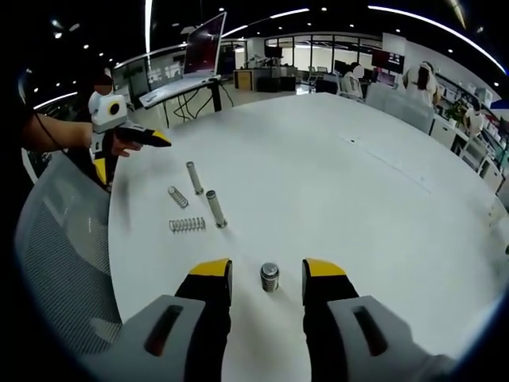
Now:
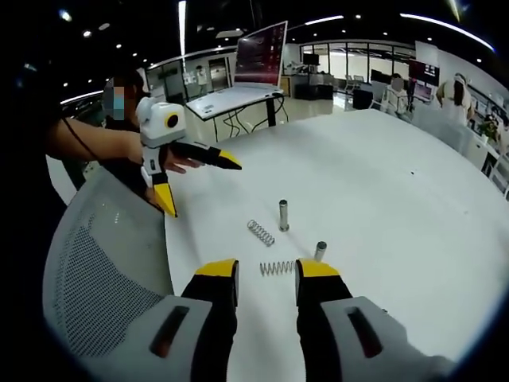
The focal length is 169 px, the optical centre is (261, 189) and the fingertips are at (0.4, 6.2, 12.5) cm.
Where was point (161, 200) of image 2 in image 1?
[99, 171]
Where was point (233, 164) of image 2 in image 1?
[164, 141]
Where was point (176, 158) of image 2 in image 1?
[122, 143]
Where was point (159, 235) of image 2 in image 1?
[106, 212]
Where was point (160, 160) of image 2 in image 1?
[104, 142]
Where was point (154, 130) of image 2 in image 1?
[100, 117]
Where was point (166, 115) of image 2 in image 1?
[109, 104]
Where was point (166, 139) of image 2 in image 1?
[110, 125]
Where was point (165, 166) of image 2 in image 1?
[112, 150]
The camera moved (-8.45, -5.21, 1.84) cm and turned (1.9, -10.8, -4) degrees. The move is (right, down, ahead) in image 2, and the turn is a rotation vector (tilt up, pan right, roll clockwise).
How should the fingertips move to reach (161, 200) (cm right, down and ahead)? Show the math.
Match in image 1: (99, 171)
Lens distortion: too large to triangulate
Depth by eye ≈ 20.1 cm
Right of the camera ≈ -13.6 cm
Down from the camera ≈ 1.5 cm
Offset = (right, down, depth) - fingertips = (-13.6, 1.5, 20.1) - (0.4, 6.2, 12.5) = (-14.0, -4.7, 7.6) cm
Would the fingertips close on that exact spot? no
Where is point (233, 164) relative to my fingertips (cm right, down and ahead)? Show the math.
Match in image 1: (164, 141)
Lens distortion: too large to triangulate
Depth by eye ≈ 29.5 cm
Right of the camera = (x - centre x) * depth / focal length = (233 - 261) * 29.5 / 169 = -4.9 cm
Down from the camera = (y - centre y) * depth / focal length = (164 - 189) * 29.5 / 169 = -4.4 cm
Offset = (right, down, depth) - fingertips = (-4.9, -4.4, 29.5) - (0.4, 6.2, 12.5) = (-5.3, -10.6, 17.0) cm
Would the fingertips close on that exact spot? no
